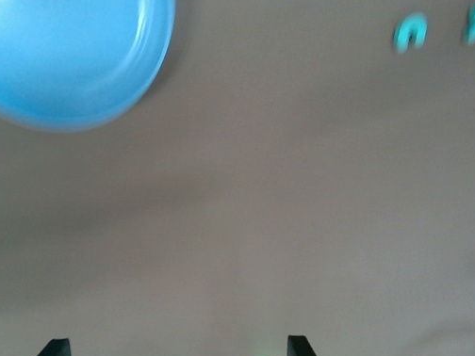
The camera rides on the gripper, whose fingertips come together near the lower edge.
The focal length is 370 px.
(1) How far is the blue plate at (57, 53) from the fingertips, broken down into sideways, up-down and forward-back? Reply in plain English.
Solution: Should be 11.5 cm to the left, 18.0 cm up and 16.1 cm forward.
